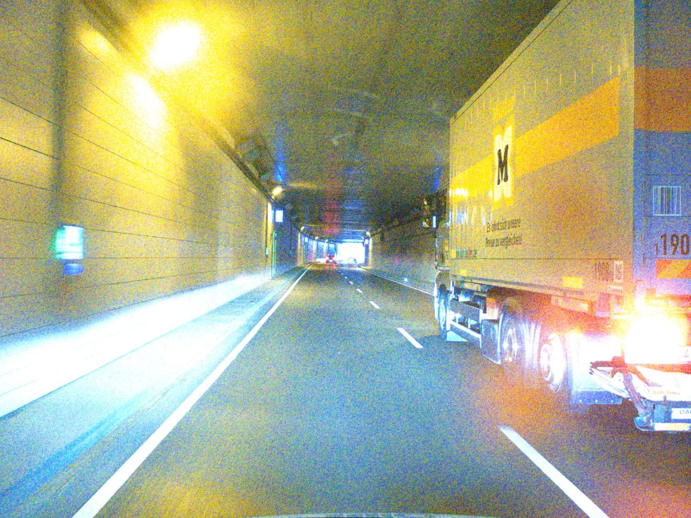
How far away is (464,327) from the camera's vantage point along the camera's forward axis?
11585 mm

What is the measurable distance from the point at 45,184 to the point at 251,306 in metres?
12.2

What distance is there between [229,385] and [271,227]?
25.3 metres

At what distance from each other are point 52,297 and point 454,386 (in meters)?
4.74

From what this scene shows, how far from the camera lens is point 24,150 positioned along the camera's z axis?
5.78 m

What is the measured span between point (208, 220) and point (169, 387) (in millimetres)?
7592

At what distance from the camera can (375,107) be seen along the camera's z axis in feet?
50.2

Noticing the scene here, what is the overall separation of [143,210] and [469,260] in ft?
16.5

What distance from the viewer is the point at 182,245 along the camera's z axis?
40.8ft

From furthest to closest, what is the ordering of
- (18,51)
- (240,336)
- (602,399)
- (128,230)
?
(240,336) → (128,230) → (602,399) → (18,51)

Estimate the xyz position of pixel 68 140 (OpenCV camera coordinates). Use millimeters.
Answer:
(-2696, -1097, 6769)

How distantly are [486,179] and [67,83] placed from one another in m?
5.72

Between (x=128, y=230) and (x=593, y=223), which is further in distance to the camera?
(x=128, y=230)

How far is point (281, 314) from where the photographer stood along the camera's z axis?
18.3m

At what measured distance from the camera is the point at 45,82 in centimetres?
612

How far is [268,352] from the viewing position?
11.2 metres

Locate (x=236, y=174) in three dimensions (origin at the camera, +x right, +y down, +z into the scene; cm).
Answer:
(-309, -230, 1975)

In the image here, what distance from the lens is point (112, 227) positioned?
826cm

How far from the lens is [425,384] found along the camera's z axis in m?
8.51

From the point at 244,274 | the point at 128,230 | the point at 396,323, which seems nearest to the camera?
the point at 128,230

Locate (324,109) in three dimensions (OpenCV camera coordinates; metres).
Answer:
(-0.48, -3.20, 15.68)

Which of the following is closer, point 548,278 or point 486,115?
point 548,278

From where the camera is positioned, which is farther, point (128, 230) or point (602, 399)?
point (128, 230)
